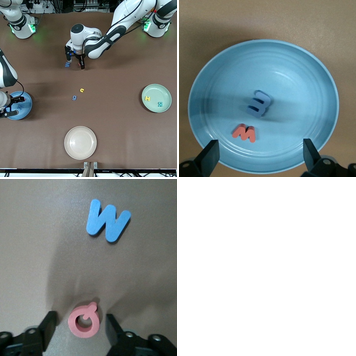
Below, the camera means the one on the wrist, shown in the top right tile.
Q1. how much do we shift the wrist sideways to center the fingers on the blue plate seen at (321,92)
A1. 3.2in right

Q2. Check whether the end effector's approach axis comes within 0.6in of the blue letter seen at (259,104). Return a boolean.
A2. False

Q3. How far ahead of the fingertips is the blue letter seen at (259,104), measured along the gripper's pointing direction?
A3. Around 1.4in

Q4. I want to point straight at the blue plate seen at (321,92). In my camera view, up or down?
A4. Up

